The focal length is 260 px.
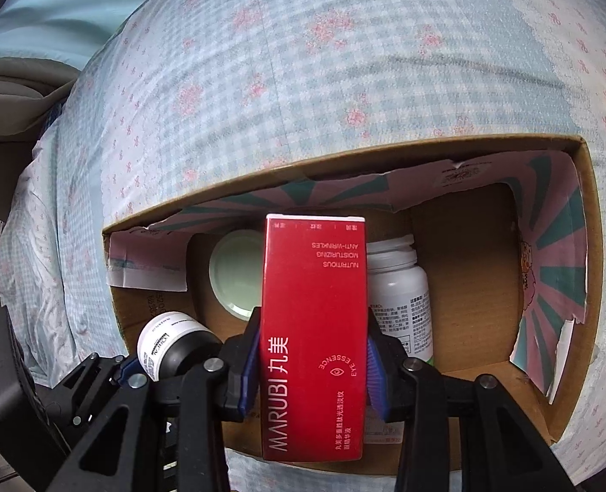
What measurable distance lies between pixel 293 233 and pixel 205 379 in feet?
0.195

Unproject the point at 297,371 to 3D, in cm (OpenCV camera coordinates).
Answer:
(-0.2, 4.5, 8.5)

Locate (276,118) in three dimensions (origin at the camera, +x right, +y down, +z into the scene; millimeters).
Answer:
(-23, -108, 201)

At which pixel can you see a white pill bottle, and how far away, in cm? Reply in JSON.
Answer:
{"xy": [399, 295], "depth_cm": 14.3}

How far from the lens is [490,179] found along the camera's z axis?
0.119m

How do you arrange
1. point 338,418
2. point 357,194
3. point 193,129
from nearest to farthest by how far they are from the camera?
point 338,418
point 357,194
point 193,129

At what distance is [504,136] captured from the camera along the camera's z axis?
0.068m

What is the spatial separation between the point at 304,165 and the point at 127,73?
0.440 metres

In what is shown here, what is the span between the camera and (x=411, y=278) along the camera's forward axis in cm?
14.4

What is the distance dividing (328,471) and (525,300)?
172 mm

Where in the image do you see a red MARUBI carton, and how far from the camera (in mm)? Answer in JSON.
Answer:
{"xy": [314, 333], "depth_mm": 88}

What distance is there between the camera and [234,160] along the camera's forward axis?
22.2 centimetres

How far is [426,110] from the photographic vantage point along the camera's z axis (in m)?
0.157

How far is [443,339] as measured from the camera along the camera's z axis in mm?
167

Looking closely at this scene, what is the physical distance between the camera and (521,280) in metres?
0.136

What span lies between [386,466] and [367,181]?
154mm

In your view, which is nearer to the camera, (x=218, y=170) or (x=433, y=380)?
(x=433, y=380)

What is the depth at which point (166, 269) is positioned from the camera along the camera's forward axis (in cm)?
21.7

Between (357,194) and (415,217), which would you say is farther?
(415,217)
